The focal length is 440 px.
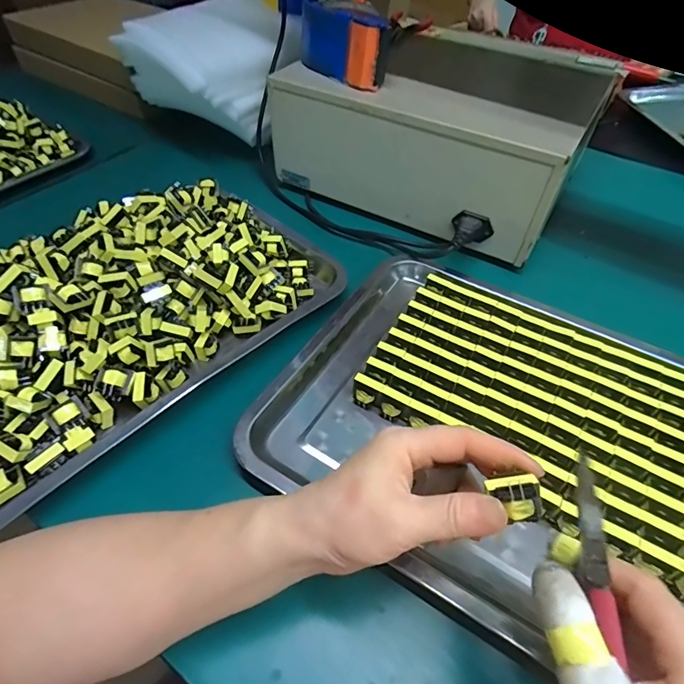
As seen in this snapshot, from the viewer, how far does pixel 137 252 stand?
390 mm

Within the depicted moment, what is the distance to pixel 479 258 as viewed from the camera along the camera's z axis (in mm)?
504

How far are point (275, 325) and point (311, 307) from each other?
44 mm

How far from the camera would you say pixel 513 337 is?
40.3 cm

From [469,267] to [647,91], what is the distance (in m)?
0.58

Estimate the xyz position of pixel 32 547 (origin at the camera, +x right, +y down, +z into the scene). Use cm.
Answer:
(-17.0, 11.3, 24.1)

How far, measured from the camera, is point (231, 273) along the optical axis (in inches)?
15.88

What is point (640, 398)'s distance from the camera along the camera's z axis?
36.3cm

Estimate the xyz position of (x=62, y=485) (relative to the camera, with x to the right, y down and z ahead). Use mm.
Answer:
(-190, 97, 299)

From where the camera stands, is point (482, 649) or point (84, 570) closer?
point (84, 570)

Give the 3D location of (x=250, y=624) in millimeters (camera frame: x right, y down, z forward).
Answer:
(-54, 166, 257)

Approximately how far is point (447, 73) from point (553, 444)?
53.3cm

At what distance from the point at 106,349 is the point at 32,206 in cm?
38.2

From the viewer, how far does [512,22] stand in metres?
1.07

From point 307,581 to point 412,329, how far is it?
0.751ft

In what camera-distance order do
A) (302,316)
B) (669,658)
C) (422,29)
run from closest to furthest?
1. (669,658)
2. (302,316)
3. (422,29)

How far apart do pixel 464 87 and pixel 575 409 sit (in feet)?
1.67

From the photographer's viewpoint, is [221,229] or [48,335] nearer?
[48,335]

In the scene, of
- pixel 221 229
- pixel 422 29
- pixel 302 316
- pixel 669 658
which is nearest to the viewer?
pixel 669 658

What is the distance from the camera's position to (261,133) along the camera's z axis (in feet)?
1.94

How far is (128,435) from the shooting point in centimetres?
32.2

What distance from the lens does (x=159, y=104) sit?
0.68m

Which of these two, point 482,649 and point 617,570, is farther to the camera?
point 482,649
